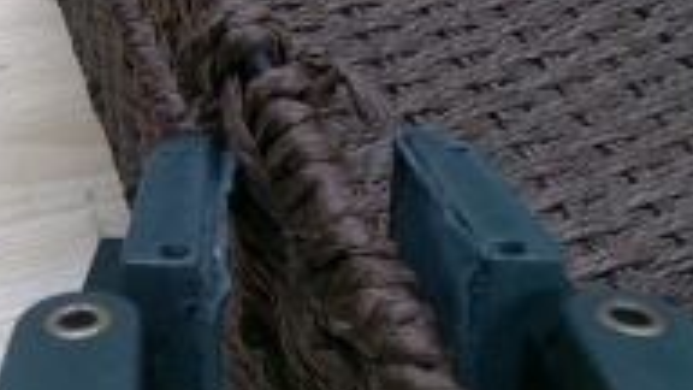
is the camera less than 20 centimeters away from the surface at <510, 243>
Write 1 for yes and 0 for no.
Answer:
1
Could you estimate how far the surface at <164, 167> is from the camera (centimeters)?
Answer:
About 9.4 centimeters
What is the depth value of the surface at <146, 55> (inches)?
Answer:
About 6.3 inches
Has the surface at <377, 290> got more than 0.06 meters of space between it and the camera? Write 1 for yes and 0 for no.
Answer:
1
